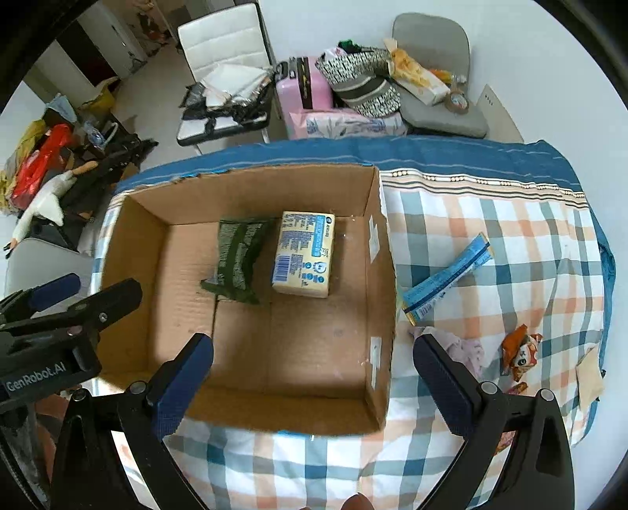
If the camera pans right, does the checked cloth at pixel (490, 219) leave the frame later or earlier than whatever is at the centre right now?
Later
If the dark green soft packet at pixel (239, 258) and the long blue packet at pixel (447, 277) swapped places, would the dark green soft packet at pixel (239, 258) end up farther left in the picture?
No
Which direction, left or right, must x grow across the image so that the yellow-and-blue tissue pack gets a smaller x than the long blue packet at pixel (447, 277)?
Right
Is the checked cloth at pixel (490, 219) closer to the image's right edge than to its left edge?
Yes
